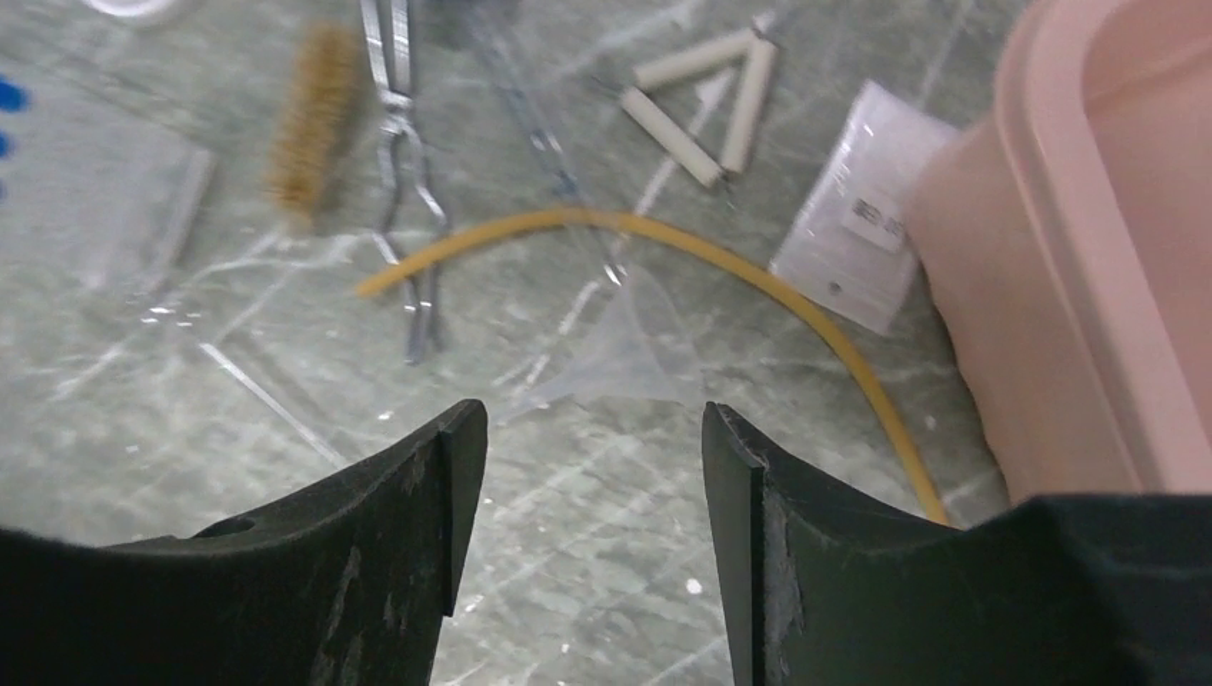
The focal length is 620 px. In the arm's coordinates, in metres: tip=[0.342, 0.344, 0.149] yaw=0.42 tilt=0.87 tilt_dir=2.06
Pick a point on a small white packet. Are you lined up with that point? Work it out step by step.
Small white packet: pixel (848, 260)
Going straight down, the gripper lands at: (630, 378)
Error right in the image ≈ 0.097 m
Error up in the image ≈ 0.053 m
Image right, in the arm's axes = (cos(yaw), sin(yaw)) = (cos(0.42), sin(0.42)) = (0.913, 0.408)
Image up, in the arm's axes = (-sin(yaw), cos(yaw)) = (-0.408, 0.913)
Move = error right × image right + error up × image up = 0.097 × (0.913, 0.408) + 0.053 × (-0.408, 0.913) = (0.067, 0.088) m
Target = tip + move = (0.342, 0.344) + (0.067, 0.088) = (0.409, 0.432) m
Distance to move = √(0.067² + 0.088²) = 0.111 m
Lined up (within 0.02 m)? 0.111 ≥ 0.02, so no
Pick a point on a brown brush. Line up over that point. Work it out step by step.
Brown brush: pixel (318, 107)
Going straight down, the gripper lands at: (630, 378)
Error right in the image ≈ -0.141 m
Error up in the image ≈ 0.123 m
Image right, in the arm's axes = (cos(yaw), sin(yaw)) = (cos(0.42), sin(0.42)) = (0.913, 0.408)
Image up, in the arm's axes = (-sin(yaw), cos(yaw)) = (-0.408, 0.913)
Move = error right × image right + error up × image up = -0.141 × (0.913, 0.408) + 0.123 × (-0.408, 0.913) = (-0.179, 0.055) m
Target = tip + move = (0.342, 0.344) + (-0.179, 0.055) = (0.163, 0.399) m
Distance to move = √((-0.179)² + 0.055²) = 0.187 m
Lined up before the move (within 0.02 m)? 0.187 ≥ 0.02, so no
